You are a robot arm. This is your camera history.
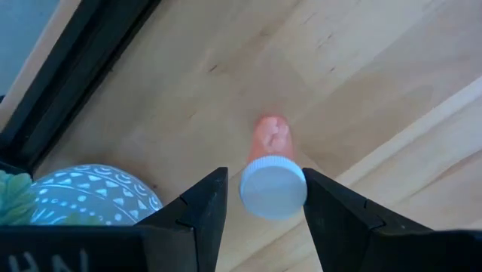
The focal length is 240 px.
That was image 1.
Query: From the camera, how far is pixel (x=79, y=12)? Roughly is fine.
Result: 11 centimeters
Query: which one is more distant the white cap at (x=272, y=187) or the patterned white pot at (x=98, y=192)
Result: The patterned white pot
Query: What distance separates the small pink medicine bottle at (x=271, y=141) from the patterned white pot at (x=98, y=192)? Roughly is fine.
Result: 9 centimeters
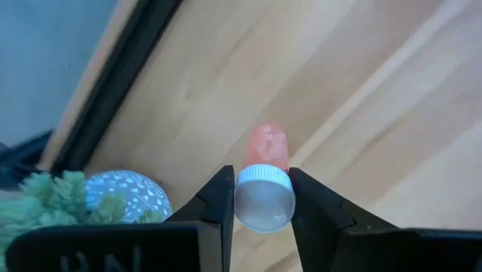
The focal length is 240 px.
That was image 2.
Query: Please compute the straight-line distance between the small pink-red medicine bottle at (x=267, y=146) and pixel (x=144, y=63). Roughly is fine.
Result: 12 centimeters
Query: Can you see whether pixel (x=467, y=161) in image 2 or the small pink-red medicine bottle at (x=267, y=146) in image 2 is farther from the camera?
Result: Pixel (x=467, y=161) in image 2
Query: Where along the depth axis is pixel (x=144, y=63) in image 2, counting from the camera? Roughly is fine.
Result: 19 centimeters
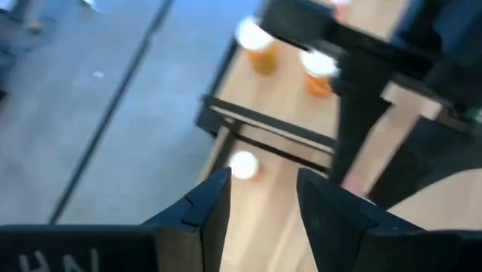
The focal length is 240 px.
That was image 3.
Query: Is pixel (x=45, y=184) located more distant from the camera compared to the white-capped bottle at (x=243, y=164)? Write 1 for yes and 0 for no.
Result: 1
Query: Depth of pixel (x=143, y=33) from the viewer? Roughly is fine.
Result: 177 centimeters
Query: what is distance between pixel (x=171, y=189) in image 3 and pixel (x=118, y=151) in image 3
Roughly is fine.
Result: 46 centimeters
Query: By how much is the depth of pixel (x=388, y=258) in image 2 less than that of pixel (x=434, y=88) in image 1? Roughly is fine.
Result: 9 centimeters
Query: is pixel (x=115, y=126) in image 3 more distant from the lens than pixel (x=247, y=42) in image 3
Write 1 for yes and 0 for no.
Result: 1
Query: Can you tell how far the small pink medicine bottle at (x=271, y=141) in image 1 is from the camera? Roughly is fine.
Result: 13 centimeters
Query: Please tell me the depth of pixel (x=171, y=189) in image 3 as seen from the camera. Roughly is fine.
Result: 134 centimeters
